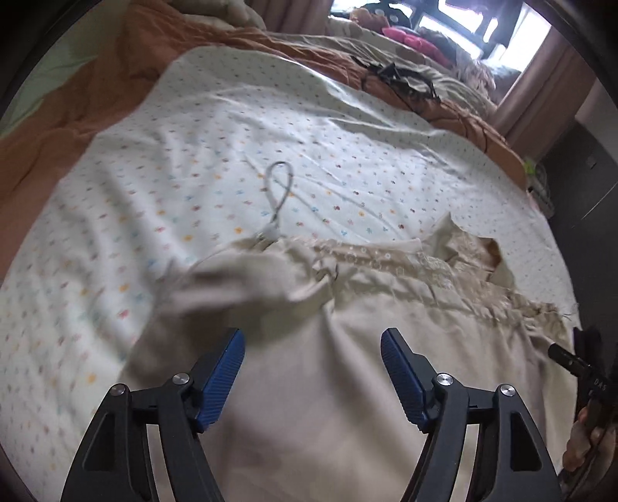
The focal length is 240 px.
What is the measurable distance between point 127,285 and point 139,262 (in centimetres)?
2.4

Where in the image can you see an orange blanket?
(115, 77)

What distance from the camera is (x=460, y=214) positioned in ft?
1.136

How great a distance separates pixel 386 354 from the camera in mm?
103

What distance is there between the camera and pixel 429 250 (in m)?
0.242

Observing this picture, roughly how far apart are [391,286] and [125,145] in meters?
0.396

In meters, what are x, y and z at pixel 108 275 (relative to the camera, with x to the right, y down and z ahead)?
(-0.179, 0.005, 0.156)

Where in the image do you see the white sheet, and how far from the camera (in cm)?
(216,146), 27.1 cm

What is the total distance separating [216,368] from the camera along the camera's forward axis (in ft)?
0.260

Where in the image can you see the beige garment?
(347, 347)

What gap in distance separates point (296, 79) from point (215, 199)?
1.155 feet

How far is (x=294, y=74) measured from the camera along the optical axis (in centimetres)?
37.0

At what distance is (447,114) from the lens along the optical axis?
0.447 meters

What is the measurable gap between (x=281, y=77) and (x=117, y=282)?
0.468 metres

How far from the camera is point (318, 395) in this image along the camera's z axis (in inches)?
5.62

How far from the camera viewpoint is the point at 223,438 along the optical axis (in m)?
0.115

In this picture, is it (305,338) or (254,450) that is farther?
(305,338)

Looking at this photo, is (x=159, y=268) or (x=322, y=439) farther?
(x=159, y=268)

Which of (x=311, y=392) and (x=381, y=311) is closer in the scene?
(x=311, y=392)

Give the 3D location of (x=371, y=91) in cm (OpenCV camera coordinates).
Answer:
(14.2, -40.9, 42.2)
